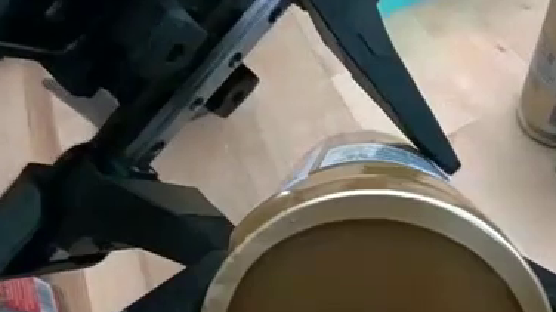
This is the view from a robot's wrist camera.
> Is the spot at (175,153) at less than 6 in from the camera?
nope
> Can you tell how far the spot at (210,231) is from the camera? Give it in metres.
0.157 m
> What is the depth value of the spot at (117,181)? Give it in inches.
5.9 in
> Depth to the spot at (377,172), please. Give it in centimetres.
8.9 cm
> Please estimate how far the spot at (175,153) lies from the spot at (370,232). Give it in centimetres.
34.0 cm
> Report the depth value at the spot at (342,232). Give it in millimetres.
77 mm
